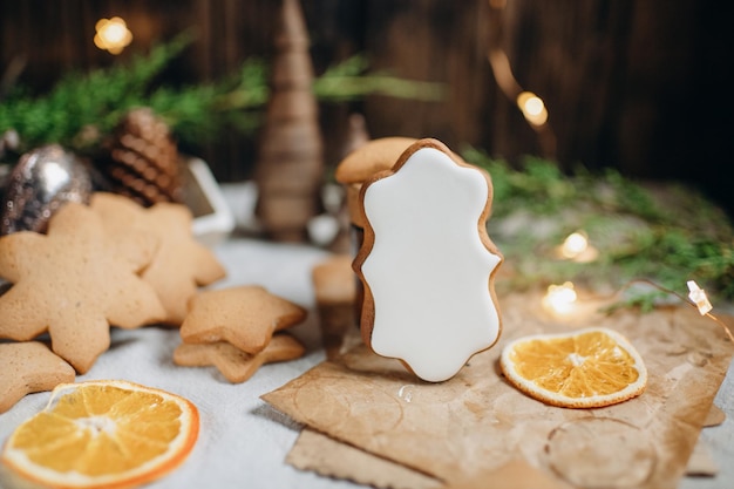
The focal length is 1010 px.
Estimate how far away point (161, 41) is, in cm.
64.4
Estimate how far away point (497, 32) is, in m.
0.655
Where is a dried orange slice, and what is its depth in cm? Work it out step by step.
Pixel: (576, 368)
Edge pixels: (500, 364), (646, 372)
Size in the image = √((646 - 500)² + (372 - 364)²) = 146 px
Real size ≈ 6.5 cm
Depth = focal length × real size / size in the image = 1010 × 6.5 / 146 = 45.0 cm
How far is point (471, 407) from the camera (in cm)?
42.9
